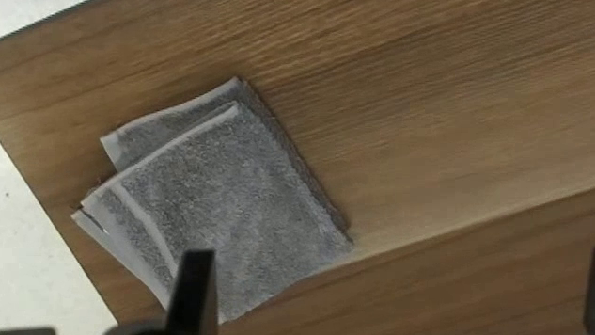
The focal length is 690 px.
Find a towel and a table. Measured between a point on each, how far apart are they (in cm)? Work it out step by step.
Towel: pixel (233, 206), depth ≈ 54.2 cm
Table: pixel (534, 93), depth ≈ 51.9 cm
Offset in the image plane ≈ 24.4 cm
Depth offset = 54.2 − 51.9 = 2.3 cm
Total distance = √(offset in the image plane² + depth offset²) = √(24.4² + 2.3²) = 24.5 cm
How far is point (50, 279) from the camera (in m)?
1.44
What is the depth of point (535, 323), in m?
0.63
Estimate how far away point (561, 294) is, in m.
0.61
